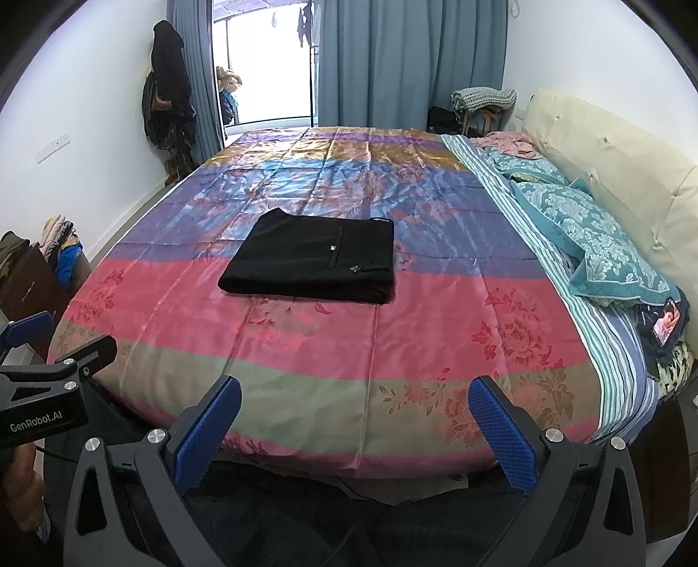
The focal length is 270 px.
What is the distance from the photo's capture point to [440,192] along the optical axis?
777 millimetres

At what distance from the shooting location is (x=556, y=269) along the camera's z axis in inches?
20.89

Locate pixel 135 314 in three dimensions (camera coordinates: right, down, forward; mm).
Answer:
(-415, 29, 386)

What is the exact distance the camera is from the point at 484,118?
169.8 cm

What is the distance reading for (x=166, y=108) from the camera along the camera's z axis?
1347mm

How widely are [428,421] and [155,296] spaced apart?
1.728 feet

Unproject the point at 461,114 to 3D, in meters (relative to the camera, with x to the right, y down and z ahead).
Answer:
(0.976, -1.650, 1.805)

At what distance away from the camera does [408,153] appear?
3.437 feet

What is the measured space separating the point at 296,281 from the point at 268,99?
10.975 feet

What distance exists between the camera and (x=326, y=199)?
69.6 cm

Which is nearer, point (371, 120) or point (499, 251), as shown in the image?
point (499, 251)

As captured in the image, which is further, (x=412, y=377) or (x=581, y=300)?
(x=581, y=300)

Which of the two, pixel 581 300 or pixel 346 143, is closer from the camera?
pixel 581 300

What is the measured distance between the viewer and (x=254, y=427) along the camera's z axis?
11.86 inches

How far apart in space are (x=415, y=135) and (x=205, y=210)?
1.240 meters

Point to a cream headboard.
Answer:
(610, 165)

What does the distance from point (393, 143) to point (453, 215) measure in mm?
734

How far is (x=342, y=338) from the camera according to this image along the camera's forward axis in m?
0.395
